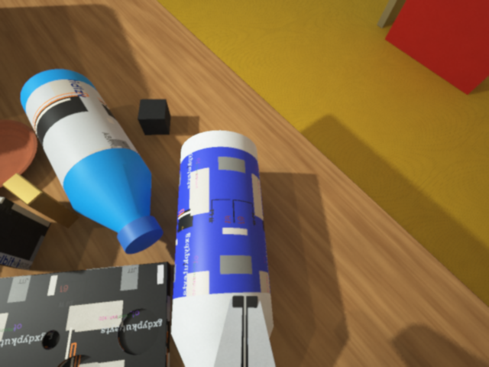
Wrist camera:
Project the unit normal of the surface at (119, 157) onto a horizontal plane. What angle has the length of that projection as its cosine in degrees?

57

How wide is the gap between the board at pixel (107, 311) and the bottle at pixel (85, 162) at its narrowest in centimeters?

1

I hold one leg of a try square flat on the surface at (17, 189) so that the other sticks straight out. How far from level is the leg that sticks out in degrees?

90

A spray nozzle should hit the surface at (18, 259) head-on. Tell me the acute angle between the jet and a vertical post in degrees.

90

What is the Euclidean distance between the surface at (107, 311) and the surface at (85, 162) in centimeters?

11

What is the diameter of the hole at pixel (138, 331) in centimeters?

3

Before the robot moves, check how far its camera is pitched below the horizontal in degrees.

63

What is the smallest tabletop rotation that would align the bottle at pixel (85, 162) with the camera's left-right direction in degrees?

54

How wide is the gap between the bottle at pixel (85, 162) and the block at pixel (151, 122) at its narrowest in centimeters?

2

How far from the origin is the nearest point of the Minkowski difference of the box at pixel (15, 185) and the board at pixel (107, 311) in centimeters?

4

